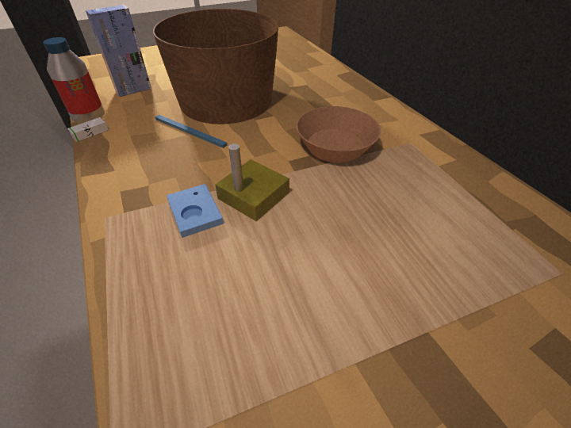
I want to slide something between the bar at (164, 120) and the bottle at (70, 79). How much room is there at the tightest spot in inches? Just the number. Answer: 4
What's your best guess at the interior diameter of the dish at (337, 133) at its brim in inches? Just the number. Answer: 5
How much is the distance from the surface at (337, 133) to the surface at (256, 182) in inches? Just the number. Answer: 7
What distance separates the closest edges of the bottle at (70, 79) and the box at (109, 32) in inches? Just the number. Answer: 2
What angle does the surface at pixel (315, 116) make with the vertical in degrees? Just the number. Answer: 29
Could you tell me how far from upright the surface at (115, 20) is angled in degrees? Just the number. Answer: 0
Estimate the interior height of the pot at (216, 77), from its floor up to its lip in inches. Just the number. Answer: 5
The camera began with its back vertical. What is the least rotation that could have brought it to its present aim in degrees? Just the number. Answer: 46
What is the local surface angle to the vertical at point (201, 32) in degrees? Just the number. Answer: 6
